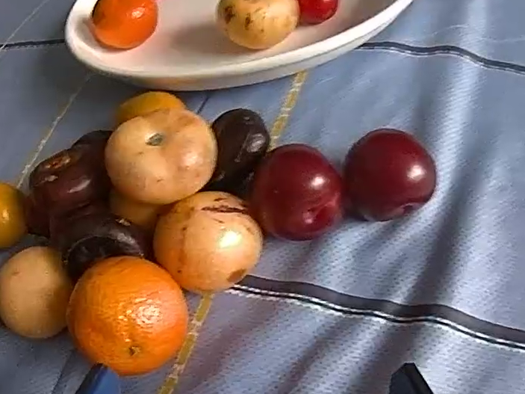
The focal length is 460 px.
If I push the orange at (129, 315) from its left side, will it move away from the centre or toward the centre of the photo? Toward the centre.
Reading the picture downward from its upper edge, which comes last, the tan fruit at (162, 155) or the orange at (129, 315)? The orange.
